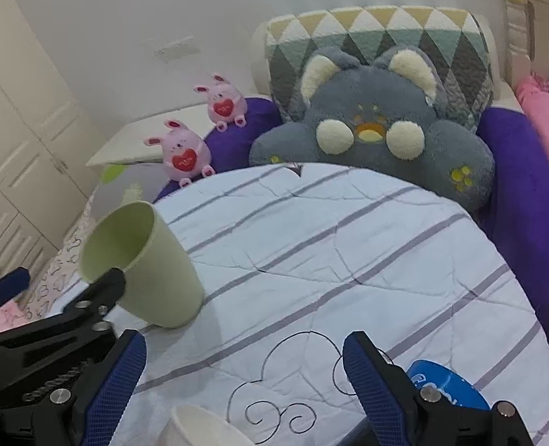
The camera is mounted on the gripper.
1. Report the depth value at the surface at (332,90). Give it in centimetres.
about 71.0 centimetres
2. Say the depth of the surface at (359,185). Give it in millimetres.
about 312 millimetres
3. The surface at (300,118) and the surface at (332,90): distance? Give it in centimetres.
about 13.7 centimetres
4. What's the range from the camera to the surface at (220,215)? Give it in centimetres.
about 34.0 centimetres
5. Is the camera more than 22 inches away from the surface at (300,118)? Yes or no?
yes
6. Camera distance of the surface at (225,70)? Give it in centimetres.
about 115.4 centimetres
